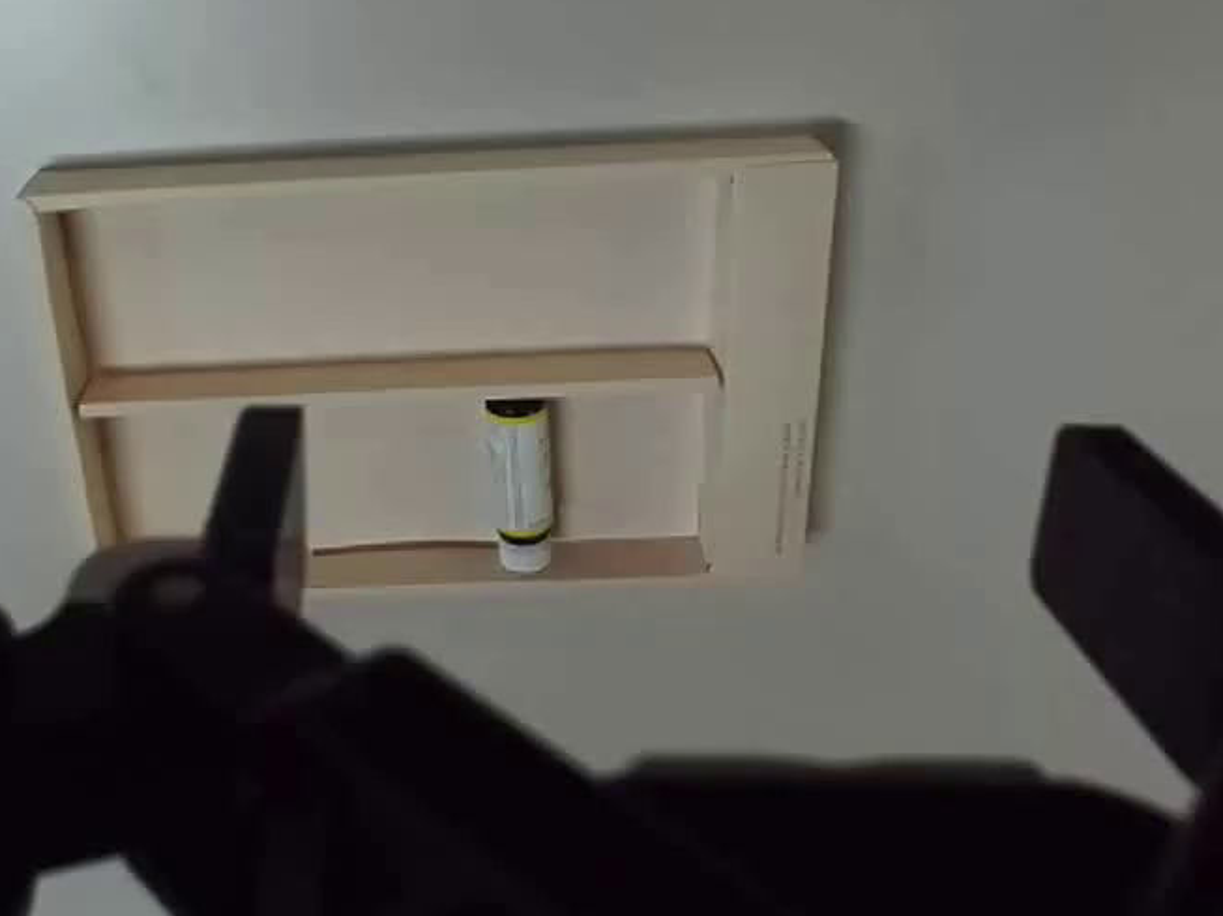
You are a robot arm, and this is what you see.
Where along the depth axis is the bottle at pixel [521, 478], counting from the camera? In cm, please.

~53.2cm

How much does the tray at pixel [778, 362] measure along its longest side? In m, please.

~0.287m

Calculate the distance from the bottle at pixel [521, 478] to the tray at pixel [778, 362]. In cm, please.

~10.7cm

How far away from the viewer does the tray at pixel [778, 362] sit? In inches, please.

~20.0in

